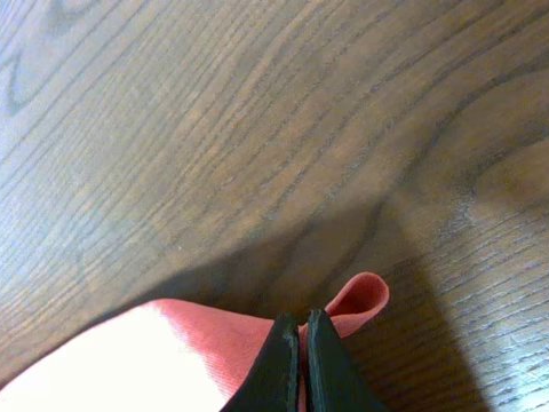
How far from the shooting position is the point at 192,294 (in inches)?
8.63

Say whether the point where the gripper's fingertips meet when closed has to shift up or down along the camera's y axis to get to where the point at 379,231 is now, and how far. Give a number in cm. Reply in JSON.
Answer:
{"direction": "up", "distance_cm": 2.3}

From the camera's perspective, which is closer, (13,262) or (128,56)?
(128,56)

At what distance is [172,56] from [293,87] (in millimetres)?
90

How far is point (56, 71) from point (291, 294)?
0.26 meters

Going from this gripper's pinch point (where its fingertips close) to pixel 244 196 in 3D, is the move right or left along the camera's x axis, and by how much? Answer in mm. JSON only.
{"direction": "left", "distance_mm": 22}

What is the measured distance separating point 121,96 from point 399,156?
7.48 inches

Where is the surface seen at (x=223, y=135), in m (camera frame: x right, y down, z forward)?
(-0.027, -0.038, 0.203)

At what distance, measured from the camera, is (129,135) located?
24.8cm

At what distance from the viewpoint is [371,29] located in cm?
15.5

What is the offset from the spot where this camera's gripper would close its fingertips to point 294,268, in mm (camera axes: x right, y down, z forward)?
(3, -4, 85)

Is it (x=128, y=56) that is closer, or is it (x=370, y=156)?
(x=370, y=156)

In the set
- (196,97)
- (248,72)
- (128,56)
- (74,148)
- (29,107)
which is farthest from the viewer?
(29,107)

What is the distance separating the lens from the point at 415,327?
0.15 m

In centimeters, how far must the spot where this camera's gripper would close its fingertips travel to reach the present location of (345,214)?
8.0

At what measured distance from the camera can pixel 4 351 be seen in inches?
14.15

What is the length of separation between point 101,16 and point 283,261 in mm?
215

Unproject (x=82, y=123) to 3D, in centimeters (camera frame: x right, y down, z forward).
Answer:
(-13.8, -6.0, 27.8)

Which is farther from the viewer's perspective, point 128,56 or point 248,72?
point 128,56

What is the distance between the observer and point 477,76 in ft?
0.43

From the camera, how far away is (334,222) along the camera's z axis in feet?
0.55

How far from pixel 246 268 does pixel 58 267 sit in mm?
187

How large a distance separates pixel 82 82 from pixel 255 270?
0.643 feet

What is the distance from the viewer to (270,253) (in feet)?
0.61

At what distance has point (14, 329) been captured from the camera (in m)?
0.35

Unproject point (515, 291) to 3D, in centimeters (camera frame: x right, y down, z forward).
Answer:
(8.7, 3.1, 12.7)

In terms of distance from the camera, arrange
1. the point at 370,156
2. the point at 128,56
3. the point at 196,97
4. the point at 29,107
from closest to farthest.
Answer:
the point at 370,156 < the point at 196,97 < the point at 128,56 < the point at 29,107
